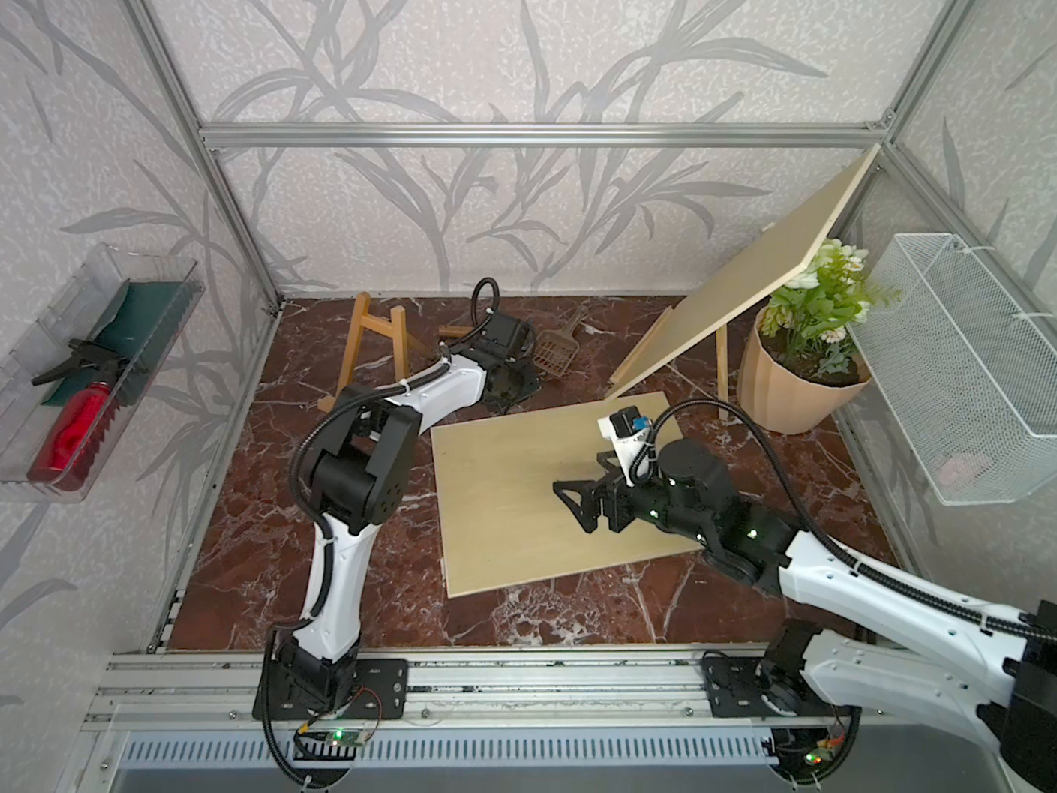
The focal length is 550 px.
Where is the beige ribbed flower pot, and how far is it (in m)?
(771, 397), 0.932 m
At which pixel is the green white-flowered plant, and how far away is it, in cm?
(819, 311), 84.0 cm
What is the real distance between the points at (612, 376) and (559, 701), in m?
0.506
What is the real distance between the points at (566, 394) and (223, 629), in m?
0.669
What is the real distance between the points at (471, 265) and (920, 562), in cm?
97.7
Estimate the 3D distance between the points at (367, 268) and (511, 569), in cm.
70.6
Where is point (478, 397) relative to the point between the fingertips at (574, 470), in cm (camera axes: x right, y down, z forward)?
-13.2, -10.5, -2.2
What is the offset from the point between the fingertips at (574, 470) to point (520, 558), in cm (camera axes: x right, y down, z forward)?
-7.4, 15.6, 8.6
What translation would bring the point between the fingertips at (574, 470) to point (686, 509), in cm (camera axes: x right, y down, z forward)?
10.6, 0.5, -16.2
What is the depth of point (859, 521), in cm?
90.7
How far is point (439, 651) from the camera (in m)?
0.798
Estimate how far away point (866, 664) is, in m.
0.585
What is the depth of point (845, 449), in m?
0.993
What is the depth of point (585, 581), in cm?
84.5
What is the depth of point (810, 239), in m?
0.601
